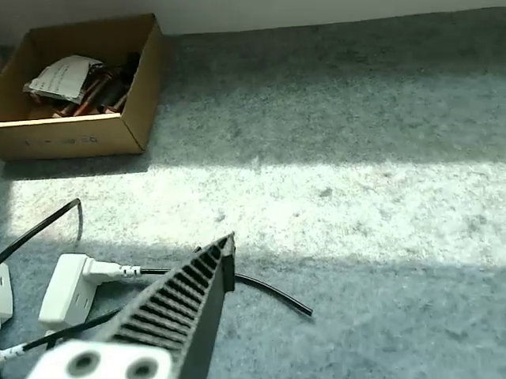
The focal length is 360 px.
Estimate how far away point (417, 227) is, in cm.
25.6
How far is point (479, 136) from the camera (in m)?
0.290
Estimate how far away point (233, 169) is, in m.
0.309
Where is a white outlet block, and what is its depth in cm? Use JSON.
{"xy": [59, 293], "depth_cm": 24.1}
